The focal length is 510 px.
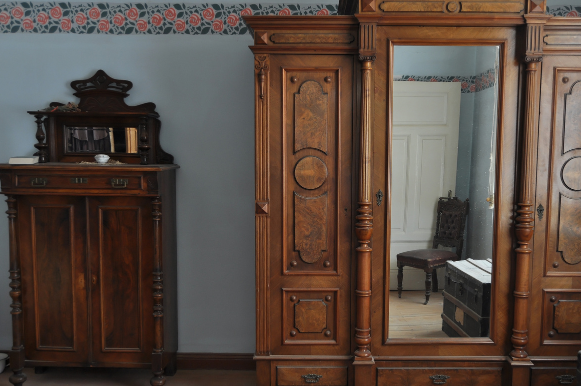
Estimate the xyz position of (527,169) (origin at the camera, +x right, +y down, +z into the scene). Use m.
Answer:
(1.24, -0.12, 2.63)

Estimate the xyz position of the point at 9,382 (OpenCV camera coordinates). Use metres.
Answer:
(-1.76, 1.19, 3.20)

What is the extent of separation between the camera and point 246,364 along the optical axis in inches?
133

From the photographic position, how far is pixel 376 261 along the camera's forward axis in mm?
2727

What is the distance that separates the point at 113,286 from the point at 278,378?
1.14 metres

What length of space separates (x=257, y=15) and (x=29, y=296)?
2.15 meters

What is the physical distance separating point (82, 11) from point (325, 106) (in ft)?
5.87

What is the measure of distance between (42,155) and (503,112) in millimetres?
2733

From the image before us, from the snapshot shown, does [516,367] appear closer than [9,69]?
Yes

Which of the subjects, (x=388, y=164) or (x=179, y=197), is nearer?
(x=388, y=164)

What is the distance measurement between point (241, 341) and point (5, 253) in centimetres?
168

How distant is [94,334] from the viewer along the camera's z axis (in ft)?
10.1

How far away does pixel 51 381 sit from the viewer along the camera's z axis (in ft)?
10.5

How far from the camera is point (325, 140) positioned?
2729mm

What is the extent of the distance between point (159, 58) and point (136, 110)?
368mm

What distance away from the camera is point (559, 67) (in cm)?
265

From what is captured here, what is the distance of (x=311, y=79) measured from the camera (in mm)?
2718

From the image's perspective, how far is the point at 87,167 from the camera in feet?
9.66

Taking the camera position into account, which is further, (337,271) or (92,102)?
(92,102)

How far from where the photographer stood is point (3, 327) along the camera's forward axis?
3491 mm

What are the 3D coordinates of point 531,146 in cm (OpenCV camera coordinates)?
(126, -24, 263)
